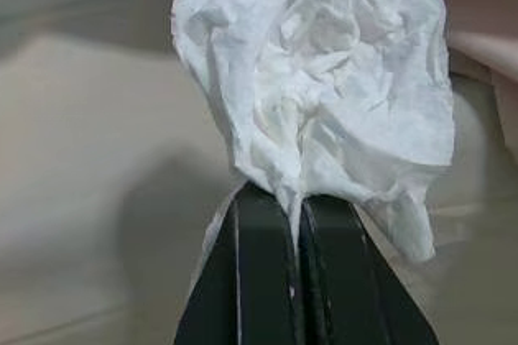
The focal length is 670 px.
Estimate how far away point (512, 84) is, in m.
0.19
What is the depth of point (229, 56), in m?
0.11
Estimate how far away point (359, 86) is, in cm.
10.9
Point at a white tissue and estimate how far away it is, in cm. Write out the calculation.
Pixel: (311, 9)
Opposite edges: (173, 33), (447, 81)
Size in pixels = sqrt((447 - 173)^2 + (81 - 33)^2) = 278 px
Physical size ≈ 4.7 cm
Depth = focal length * physical size / size in pixels = 670 * 4.7 / 278 = 11.3 cm
